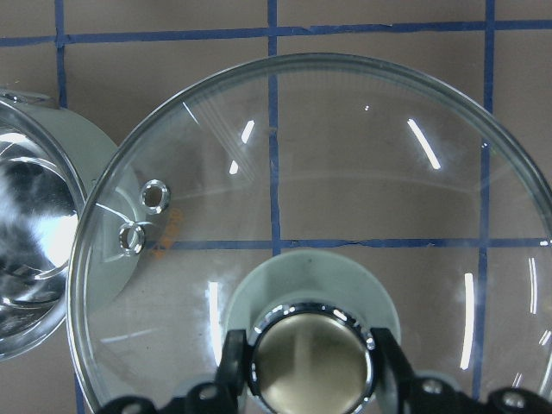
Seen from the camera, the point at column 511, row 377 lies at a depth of 415 mm.
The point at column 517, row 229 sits 443 mm from the camera.
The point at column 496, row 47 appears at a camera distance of 430 mm.
